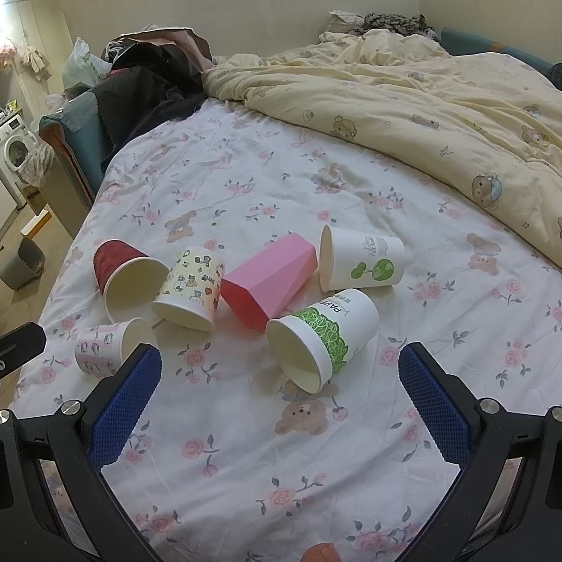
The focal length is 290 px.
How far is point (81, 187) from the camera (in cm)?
54.6
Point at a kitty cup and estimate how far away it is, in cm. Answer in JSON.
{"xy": [115, 346], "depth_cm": 22.3}
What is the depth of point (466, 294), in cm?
27.0
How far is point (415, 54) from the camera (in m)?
0.861
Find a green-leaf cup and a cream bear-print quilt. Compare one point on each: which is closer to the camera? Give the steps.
Green-leaf cup: pixel (322, 339), depth: about 21.0 cm
Cream bear-print quilt: pixel (479, 115), depth: about 44.1 cm
Comparison: 21.0 < 44.1
Answer: green-leaf cup
